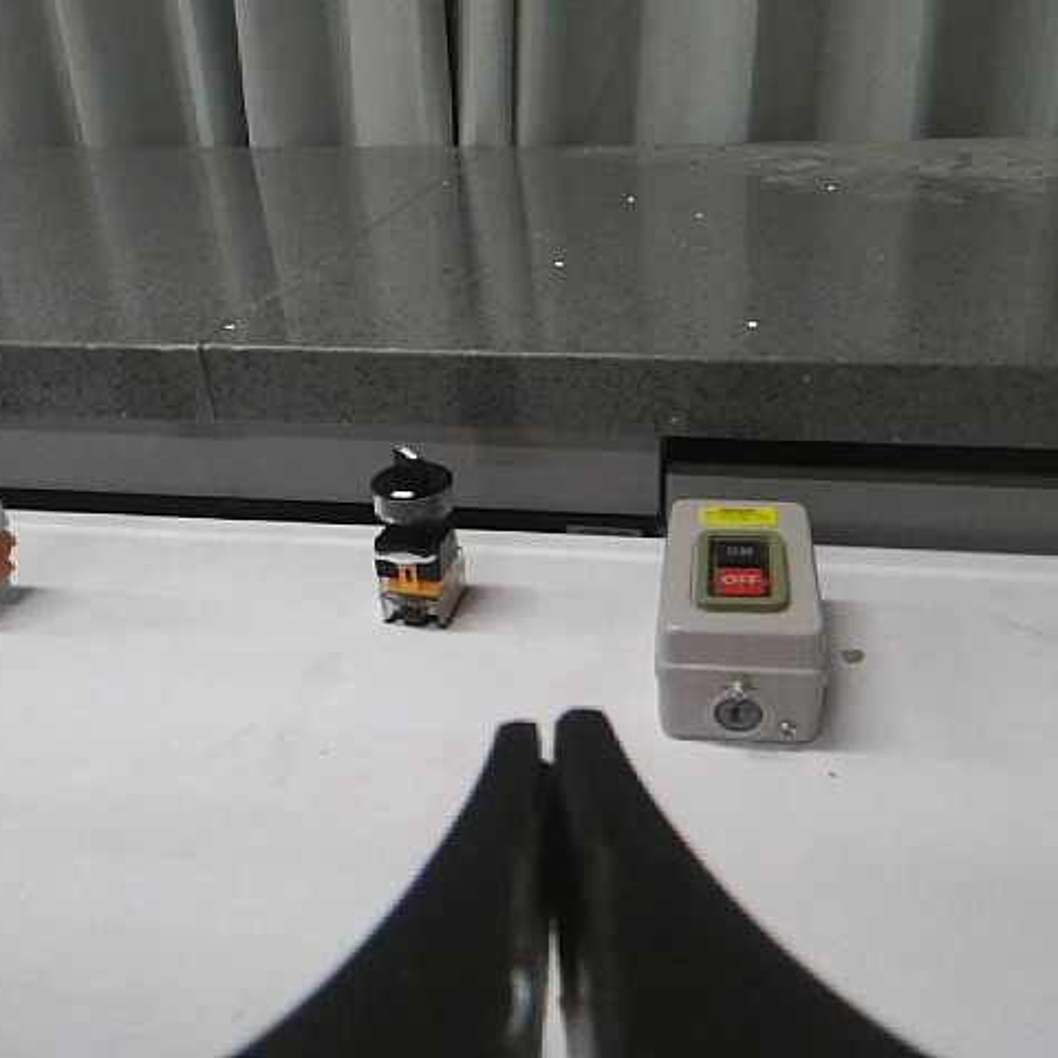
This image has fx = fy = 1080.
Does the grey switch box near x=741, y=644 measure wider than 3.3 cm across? Yes
